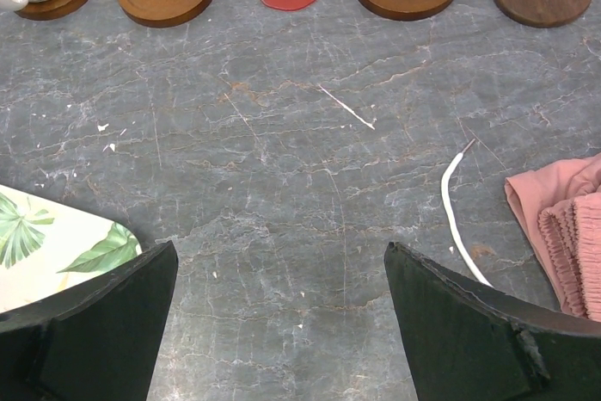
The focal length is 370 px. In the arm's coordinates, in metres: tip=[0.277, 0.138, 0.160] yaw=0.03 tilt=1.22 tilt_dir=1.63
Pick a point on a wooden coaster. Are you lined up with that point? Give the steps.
Wooden coaster: at (535, 16)
Going straight down, the gripper lands at: (298, 292)
Offset right in the picture ≈ 0.229 m
Offset up in the picture ≈ 0.251 m
Picture right, in the arm's axes = (cos(yaw), sin(yaw)) = (cos(0.03), sin(0.03)) = (1.000, 0.030)
Picture up, in the arm's axes = (-sin(yaw), cos(yaw)) = (-0.030, 1.000)
Move = offset right × picture right + offset up × picture up = 0.229 × (1.000, 0.030) + 0.251 × (-0.030, 1.000) = (0.221, 0.258) m
New position = tip + move = (0.277, 0.138) + (0.221, 0.258) = (0.498, 0.396) m
Length of the move = √(0.221² + 0.258²) = 0.340 m
Lined up (within 0.02 m)? 0.340 ≥ 0.02, so no
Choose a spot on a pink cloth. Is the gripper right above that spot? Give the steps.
Pink cloth: at (580, 200)
Going straight down, the gripper lands at: (298, 292)
Offset right in the picture ≈ 0.196 m
Offset up in the picture ≈ 0.053 m
Picture right, in the arm's axes = (cos(yaw), sin(yaw)) = (cos(0.03), sin(0.03)) = (1.000, 0.030)
Picture up, in the arm's axes = (-sin(yaw), cos(yaw)) = (-0.030, 1.000)
Move = offset right × picture right + offset up × picture up = 0.196 × (1.000, 0.030) + 0.053 × (-0.030, 1.000) = (0.194, 0.059) m
New position = tip + move = (0.277, 0.138) + (0.194, 0.059) = (0.471, 0.197) m
Length of the move = √(0.194² + 0.059²) = 0.203 m
Lined up (within 0.02 m)? 0.203 ≥ 0.02, so no
